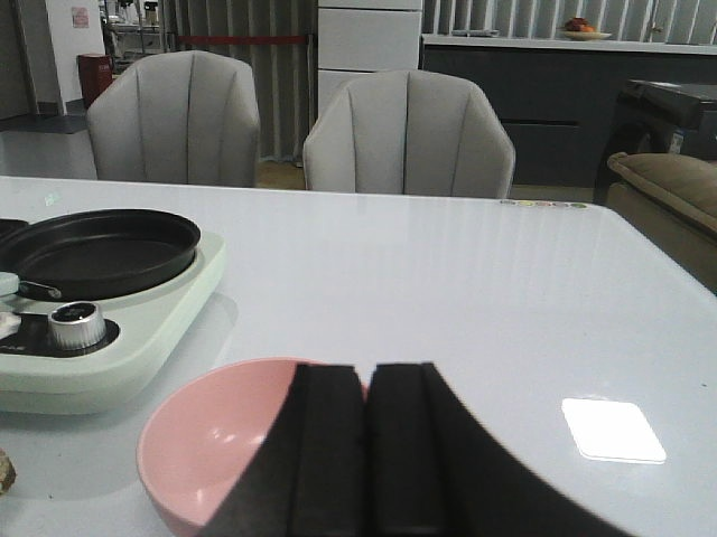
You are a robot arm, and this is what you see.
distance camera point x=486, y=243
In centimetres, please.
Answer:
The camera is 73.9cm from point x=486, y=243.
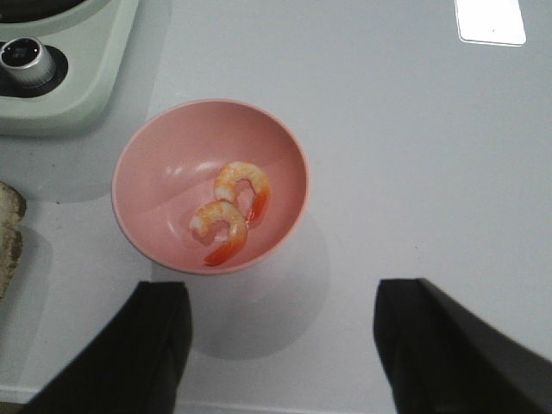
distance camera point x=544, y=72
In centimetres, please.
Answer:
The camera is 41.5cm from point x=544, y=72.
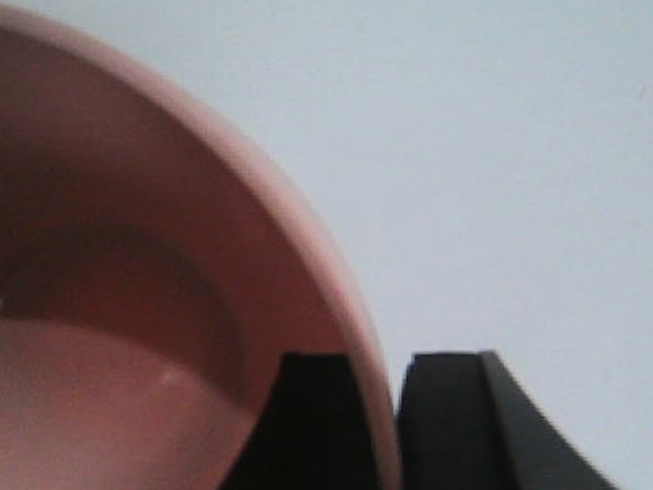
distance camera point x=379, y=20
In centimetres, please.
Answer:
The camera is 36.7cm from point x=379, y=20.
